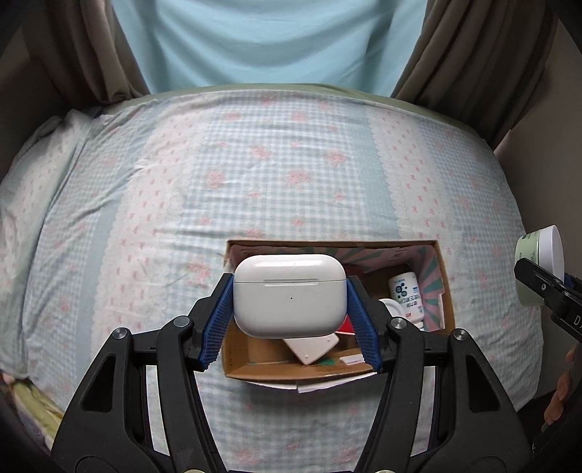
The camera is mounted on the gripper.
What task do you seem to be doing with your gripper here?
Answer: Moving items into or out of a box
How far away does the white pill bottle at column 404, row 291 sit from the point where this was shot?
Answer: about 33.6 centimeters
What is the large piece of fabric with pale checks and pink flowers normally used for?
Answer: Covering a bed
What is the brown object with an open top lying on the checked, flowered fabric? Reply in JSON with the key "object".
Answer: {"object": "cardboard box"}
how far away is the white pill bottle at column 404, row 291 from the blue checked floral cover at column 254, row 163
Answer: about 42.0 centimeters
